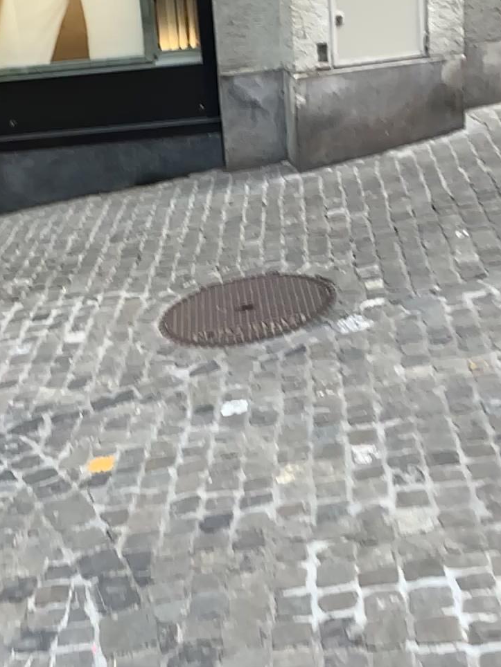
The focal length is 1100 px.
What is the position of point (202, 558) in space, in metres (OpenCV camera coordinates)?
(-0.12, 0.58, 2.87)

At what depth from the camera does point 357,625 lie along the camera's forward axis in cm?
246

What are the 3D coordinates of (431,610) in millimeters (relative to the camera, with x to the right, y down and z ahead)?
(395, 607, 2467)

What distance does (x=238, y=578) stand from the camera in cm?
274

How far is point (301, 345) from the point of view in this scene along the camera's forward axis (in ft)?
13.6

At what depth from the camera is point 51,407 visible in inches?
159

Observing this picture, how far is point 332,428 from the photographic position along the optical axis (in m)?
3.44

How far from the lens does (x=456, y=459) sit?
308 centimetres

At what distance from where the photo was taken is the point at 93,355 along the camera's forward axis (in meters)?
4.47

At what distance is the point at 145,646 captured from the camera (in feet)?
8.35

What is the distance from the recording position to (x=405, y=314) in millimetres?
4194
